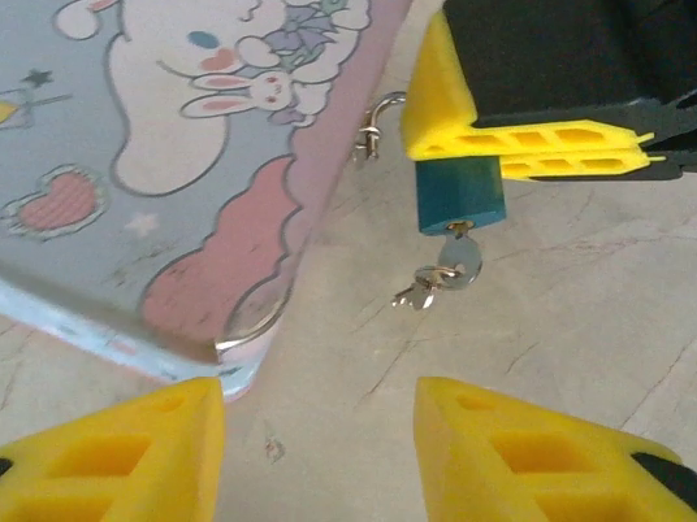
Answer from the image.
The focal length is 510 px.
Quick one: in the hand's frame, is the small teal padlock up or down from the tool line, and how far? Up by 1.5 centimeters
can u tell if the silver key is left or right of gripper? Right
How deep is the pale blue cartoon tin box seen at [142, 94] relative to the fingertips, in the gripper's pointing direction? 5.4 centimeters
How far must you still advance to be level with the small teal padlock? 5.9 centimeters
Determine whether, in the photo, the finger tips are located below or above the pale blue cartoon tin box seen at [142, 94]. Below
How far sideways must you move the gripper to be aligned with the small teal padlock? Right by 3.9 centimeters
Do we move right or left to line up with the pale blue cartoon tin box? Left
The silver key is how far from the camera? 14.0 centimeters
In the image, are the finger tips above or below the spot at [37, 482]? Above
